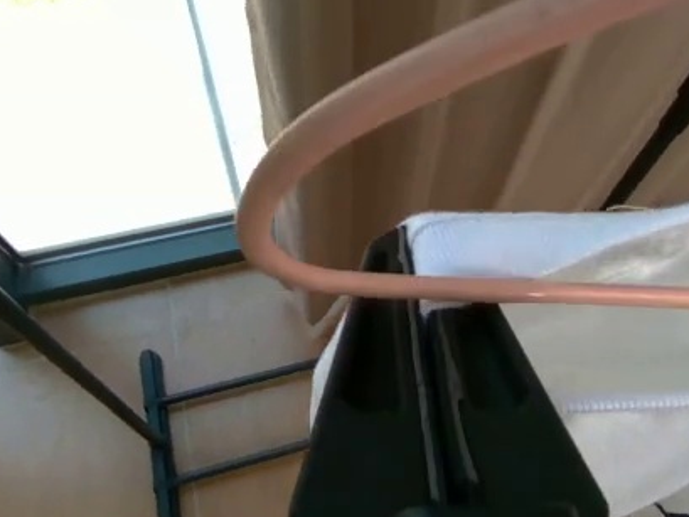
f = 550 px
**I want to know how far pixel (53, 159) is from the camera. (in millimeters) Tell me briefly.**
The camera is separated from pixel (53, 159) by 1075 mm.

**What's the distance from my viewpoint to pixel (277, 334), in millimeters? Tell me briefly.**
The range from the camera to pixel (277, 334) is 1242 mm.

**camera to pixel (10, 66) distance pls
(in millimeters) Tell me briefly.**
The camera is separated from pixel (10, 66) by 890 mm.

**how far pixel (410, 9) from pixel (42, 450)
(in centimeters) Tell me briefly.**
The segment joining pixel (410, 9) and pixel (42, 450) has a length of 106.5 cm.

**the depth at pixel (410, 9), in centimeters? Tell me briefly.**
From where the picture was taken, pixel (410, 9) is about 64.4 cm away.

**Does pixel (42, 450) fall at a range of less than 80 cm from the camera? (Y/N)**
N.

